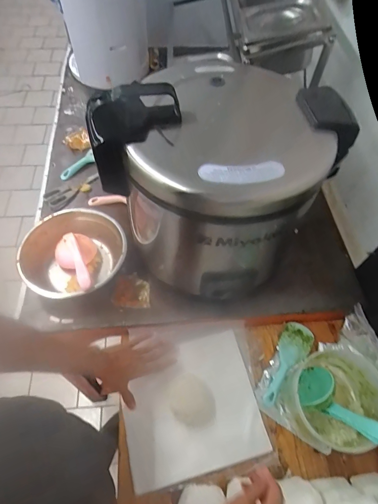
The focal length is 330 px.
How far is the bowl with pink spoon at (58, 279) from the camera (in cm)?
76.7
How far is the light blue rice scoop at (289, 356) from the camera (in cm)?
71.4
